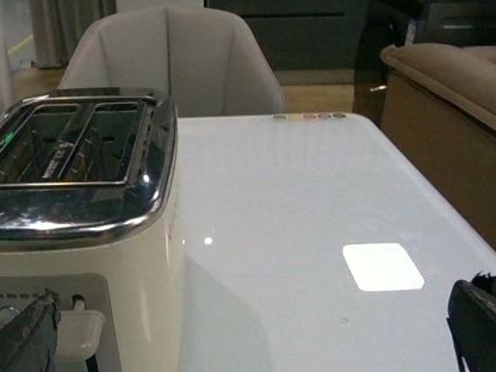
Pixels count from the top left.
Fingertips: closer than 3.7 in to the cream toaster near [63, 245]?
no

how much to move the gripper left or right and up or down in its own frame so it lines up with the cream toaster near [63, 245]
left by 3.0 in and down by 3.1 in

